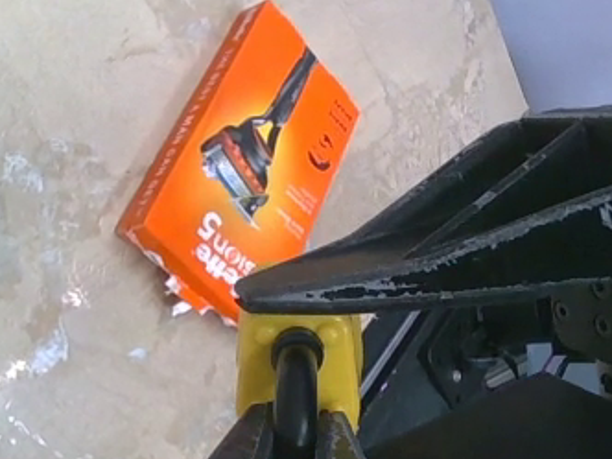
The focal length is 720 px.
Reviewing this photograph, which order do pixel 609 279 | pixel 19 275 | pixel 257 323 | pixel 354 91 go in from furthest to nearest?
pixel 354 91, pixel 19 275, pixel 257 323, pixel 609 279

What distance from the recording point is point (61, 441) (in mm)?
333

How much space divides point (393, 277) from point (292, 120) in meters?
0.324

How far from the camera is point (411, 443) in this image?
0.539 feet

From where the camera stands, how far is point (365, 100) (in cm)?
54.3

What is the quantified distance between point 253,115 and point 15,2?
0.134 m

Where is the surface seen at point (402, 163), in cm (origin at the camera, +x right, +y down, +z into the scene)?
(7.6, -5.1, 56.8)

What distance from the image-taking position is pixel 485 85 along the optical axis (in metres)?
0.685

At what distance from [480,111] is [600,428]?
550 mm

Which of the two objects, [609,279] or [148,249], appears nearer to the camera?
[609,279]

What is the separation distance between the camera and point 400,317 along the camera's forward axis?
543mm

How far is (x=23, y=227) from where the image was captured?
336mm

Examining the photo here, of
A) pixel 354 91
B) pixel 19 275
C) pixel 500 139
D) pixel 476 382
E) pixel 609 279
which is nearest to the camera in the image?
pixel 609 279

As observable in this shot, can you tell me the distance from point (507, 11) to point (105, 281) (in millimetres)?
567

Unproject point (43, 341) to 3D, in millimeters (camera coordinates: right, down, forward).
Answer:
(-122, 52, 334)

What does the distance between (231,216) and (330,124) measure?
0.109 metres

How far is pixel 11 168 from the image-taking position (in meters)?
0.336

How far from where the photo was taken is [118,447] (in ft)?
1.159

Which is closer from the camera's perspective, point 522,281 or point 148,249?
point 522,281

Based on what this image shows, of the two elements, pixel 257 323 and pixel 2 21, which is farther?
pixel 2 21

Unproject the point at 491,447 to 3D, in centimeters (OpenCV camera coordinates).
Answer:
(4.1, 4.9, 15.6)

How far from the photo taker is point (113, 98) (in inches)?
15.06
